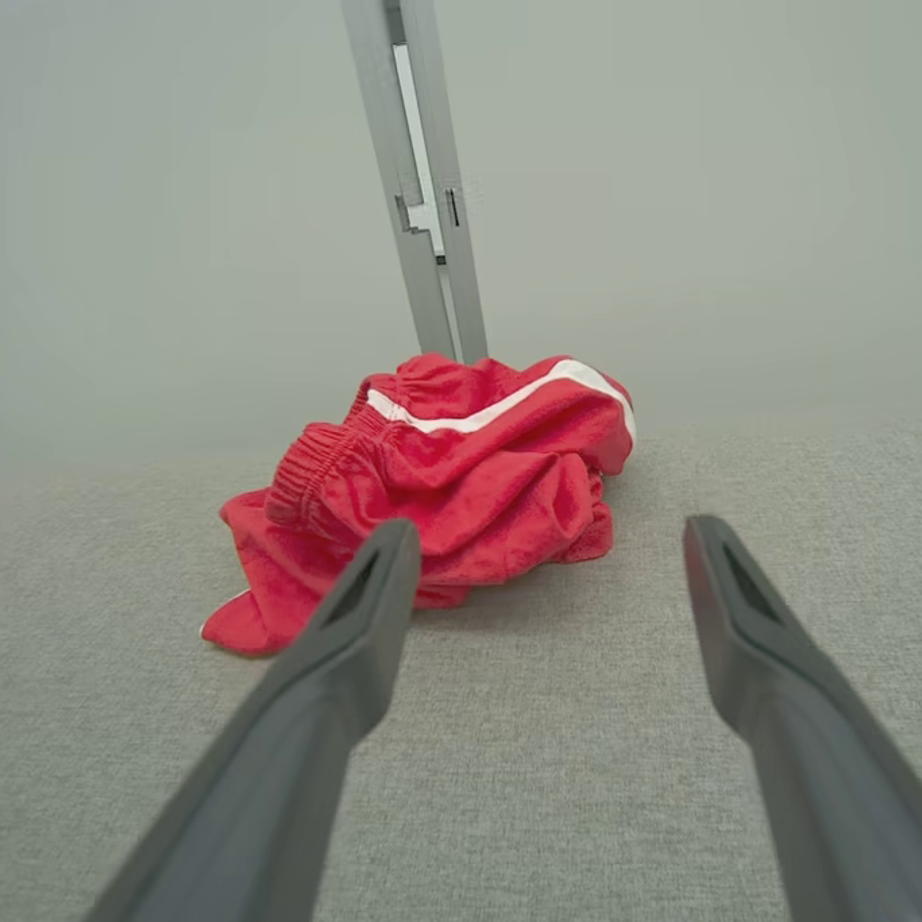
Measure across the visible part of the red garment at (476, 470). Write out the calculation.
Physical span ≈ 19.7 cm
Opposite edges: (234, 533), (634, 430)
Span in pixels = √((634 − 234)² + (533 − 430)²) = 413 px
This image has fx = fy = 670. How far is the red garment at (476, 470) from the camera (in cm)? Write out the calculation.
Depth = focal length × physical span / span in pixels = 670 × 19.7 / 413 = 32.0 cm
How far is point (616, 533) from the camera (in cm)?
33.8
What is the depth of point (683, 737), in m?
0.232
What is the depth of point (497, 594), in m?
0.306
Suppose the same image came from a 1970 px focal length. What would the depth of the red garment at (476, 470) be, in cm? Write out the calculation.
Depth = focal length × physical span / span in pixels = 1970 × 19.7 / 413 = 94.0 cm
